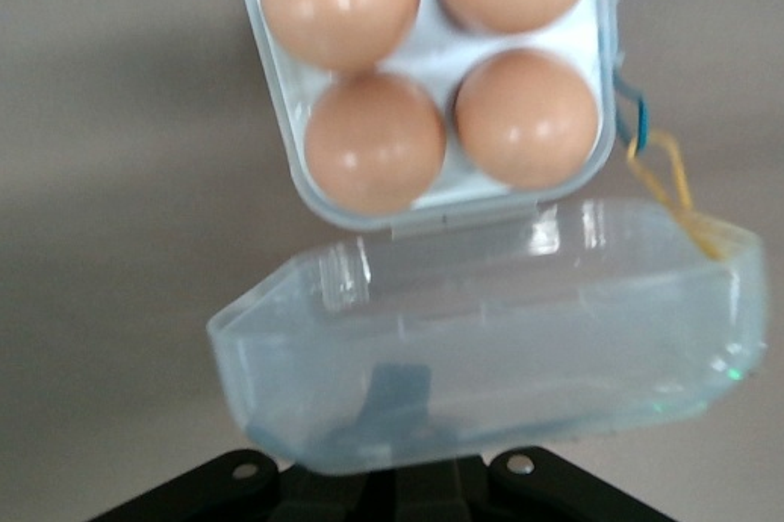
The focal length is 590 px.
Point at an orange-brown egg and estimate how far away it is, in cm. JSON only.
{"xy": [527, 112], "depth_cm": 15.9}
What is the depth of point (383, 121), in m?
0.163
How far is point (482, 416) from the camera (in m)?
0.125
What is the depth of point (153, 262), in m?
0.232
